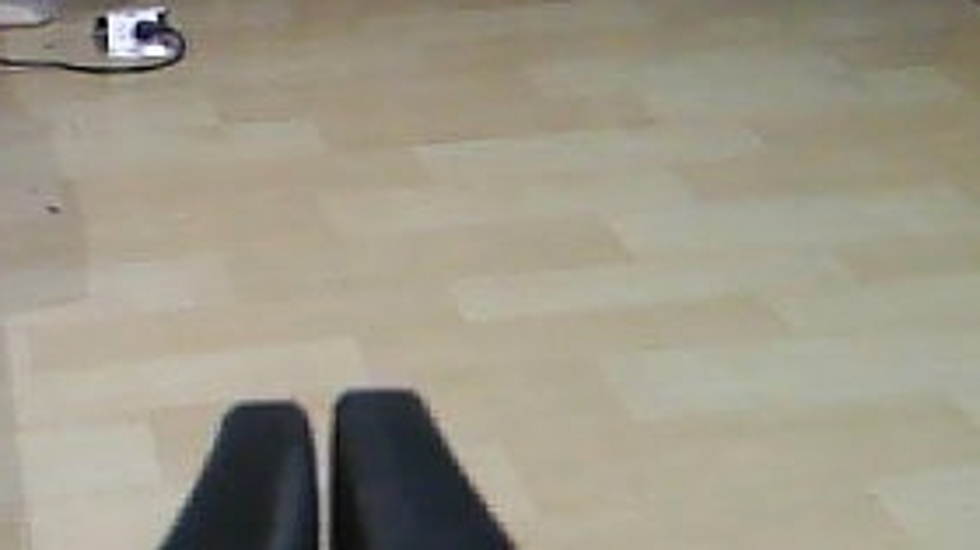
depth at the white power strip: 270.0 cm.
